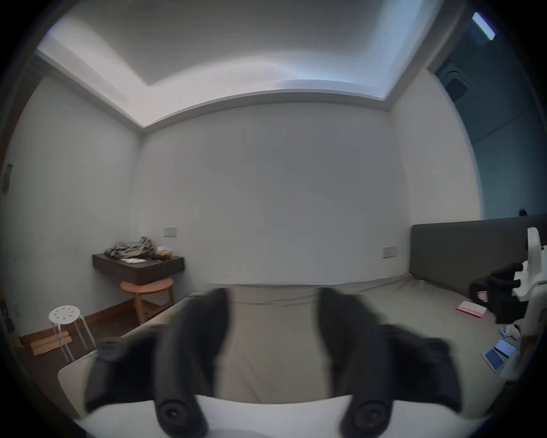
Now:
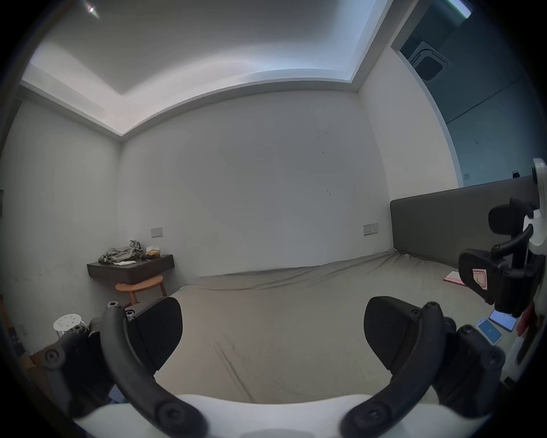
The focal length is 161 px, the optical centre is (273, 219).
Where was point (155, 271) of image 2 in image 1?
[165, 273]
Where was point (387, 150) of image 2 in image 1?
[412, 173]
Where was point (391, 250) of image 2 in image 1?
[406, 275]
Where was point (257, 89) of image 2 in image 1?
[289, 97]
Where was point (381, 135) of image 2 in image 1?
[408, 158]
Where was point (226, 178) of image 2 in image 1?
[250, 185]
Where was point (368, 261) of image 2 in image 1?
[384, 285]
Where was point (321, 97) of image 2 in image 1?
[352, 112]
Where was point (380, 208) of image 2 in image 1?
[400, 232]
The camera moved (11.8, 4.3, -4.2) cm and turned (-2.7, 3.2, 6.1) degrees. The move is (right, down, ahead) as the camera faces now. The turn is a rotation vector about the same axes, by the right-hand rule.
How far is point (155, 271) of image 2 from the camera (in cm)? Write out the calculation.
In image 1: (165, 273)
Lens distortion: too large to triangulate
Estimated depth ≈ 115.8 cm
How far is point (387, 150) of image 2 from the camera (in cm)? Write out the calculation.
In image 1: (412, 173)
Lens distortion: too large to triangulate
Estimated depth ≈ 126.7 cm
